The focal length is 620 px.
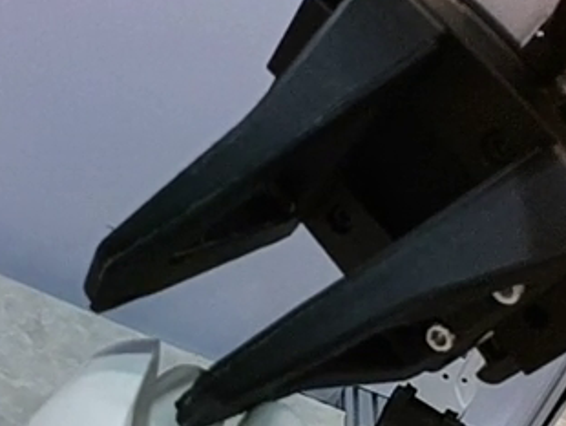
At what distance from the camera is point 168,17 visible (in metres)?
0.750

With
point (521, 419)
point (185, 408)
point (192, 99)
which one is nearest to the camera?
point (185, 408)

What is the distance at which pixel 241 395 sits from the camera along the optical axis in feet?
0.282

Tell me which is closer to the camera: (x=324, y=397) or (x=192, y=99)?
(x=192, y=99)

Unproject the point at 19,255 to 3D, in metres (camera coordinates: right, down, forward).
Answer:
(-0.378, 0.057, 0.835)

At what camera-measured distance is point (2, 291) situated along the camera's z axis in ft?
2.440

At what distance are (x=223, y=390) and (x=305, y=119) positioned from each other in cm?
4.5

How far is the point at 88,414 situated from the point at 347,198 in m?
0.087

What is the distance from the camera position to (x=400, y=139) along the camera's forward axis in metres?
0.134

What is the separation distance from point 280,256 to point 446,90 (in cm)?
69.2

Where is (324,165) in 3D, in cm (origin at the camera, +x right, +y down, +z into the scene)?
(0.9, -1.0, 13.6)

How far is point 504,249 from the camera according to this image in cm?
9.7

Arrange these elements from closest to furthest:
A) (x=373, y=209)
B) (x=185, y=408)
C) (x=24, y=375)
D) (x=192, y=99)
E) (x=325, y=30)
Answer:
1. (x=185, y=408)
2. (x=325, y=30)
3. (x=373, y=209)
4. (x=24, y=375)
5. (x=192, y=99)

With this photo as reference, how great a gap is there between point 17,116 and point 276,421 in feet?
2.642

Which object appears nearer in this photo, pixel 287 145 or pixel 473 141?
pixel 287 145

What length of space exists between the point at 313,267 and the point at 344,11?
2.309 feet

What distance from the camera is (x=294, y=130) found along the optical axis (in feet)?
0.331

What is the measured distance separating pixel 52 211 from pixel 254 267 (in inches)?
11.46

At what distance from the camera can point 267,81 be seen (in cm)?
75.8

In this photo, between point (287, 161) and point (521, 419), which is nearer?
point (287, 161)

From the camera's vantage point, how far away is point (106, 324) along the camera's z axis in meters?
0.771

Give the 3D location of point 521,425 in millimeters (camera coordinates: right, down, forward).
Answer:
(360, 302, 841)

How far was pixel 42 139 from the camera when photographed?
0.798 metres
